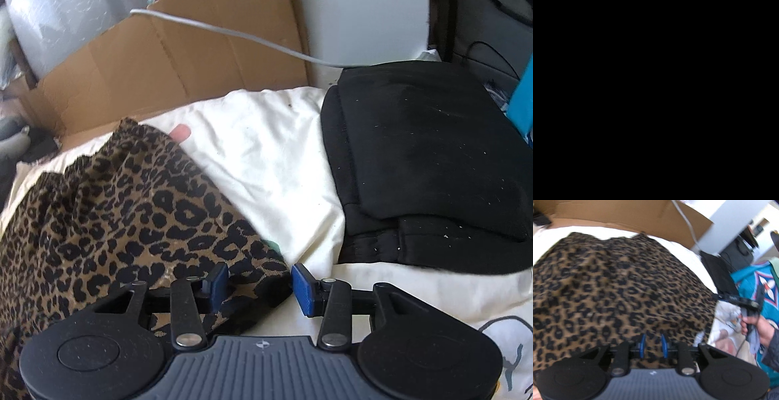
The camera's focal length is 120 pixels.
front-most of the leopard-print garment seen at x=615, y=291, pixel x=657, y=383	pixel x=657, y=383
the white sheet seen at x=686, y=255 depth value	53.6 centimeters
pixel x=711, y=280 observed depth	51.6 centimeters
distance from camera to pixel x=566, y=240	24.7 centimeters
deeper of pixel x=607, y=283 and pixel x=651, y=350	pixel x=607, y=283
